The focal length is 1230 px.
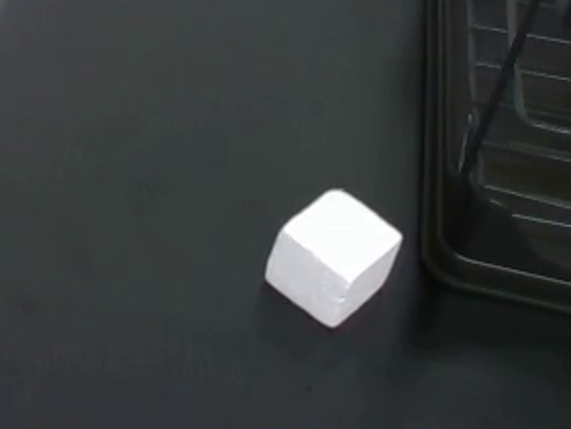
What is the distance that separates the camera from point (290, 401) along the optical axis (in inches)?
16.64

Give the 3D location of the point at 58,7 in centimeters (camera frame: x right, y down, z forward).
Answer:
(-10.6, -9.7, 57.5)

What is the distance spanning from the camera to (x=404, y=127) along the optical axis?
1.827 ft

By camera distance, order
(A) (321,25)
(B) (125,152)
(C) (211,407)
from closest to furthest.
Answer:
(C) (211,407) → (B) (125,152) → (A) (321,25)

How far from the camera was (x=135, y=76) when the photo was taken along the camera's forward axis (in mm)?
545

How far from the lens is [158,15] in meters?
0.585

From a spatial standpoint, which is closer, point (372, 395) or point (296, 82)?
point (372, 395)

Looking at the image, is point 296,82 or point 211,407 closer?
point 211,407

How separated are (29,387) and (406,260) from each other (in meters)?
0.159

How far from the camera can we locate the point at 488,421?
1.422 ft

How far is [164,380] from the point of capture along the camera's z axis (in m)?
0.418

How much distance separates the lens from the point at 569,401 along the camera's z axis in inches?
17.68

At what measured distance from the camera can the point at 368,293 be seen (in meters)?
0.457

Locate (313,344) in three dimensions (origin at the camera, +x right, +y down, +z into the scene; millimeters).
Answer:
(10, 47, 444)

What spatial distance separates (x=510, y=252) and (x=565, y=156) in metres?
0.082

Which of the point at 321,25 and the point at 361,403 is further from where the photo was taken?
the point at 321,25

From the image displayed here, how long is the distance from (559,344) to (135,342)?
6.36 inches

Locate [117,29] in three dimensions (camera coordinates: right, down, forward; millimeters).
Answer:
(-78, -86, 570)

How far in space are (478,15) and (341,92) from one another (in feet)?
0.291

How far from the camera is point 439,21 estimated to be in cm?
61.7

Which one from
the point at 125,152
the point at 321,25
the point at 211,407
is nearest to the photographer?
the point at 211,407

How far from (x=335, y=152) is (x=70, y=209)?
0.404ft

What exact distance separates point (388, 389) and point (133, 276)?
0.331ft
